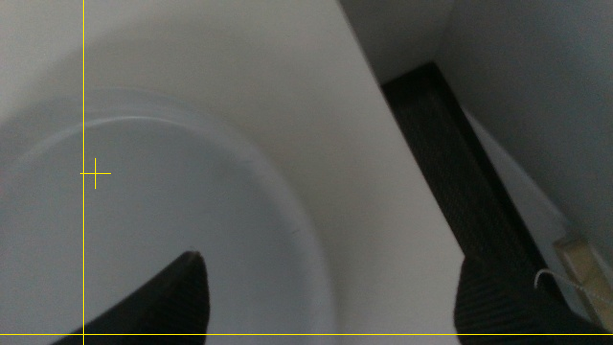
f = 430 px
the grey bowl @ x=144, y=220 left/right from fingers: 0.077 metres to the left
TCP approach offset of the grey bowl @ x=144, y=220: 0.068 metres
